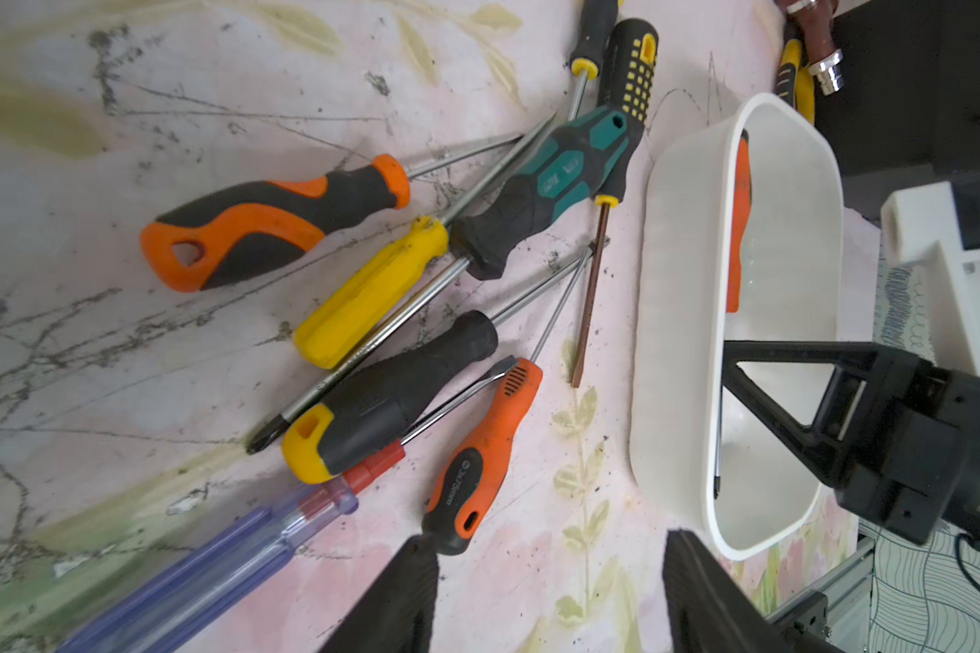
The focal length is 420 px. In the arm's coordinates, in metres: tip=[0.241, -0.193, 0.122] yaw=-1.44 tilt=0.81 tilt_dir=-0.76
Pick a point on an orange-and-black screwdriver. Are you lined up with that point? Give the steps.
Orange-and-black screwdriver: pixel (465, 491)
Going straight down, the gripper lands at: (403, 457)
Offset right in the picture ≈ 0.023 m
Offset up in the picture ≈ -0.016 m
Picture right, in the arm's axes = (cos(yaw), sin(yaw)) = (cos(-1.44), sin(-1.44)) = (0.130, -0.991)
Picture up, in the arm's axes = (-sin(yaw), cos(yaw)) = (0.991, 0.130)
Move = offset right · picture right + offset up · picture up = 0.023 · (0.130, -0.991) + (-0.016) · (0.991, 0.130) = (-0.013, -0.025) m
New position = tip + move = (0.241, -0.193) + (-0.013, -0.025) = (0.228, -0.218) m
Distance to move = √((-0.013)² + (-0.025)²) = 0.028 m
Lined up (within 0.02 m)? 0.028 ≥ 0.02, so no
